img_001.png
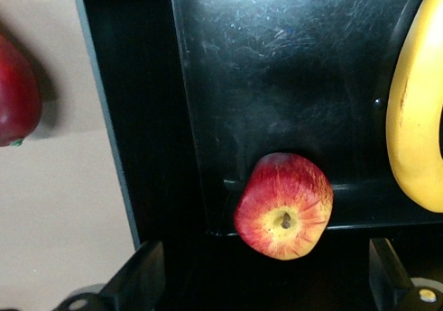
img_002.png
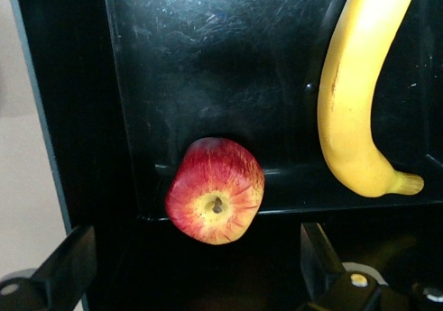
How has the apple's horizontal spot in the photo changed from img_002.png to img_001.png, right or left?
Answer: right
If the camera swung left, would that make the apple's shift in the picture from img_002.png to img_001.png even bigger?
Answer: yes
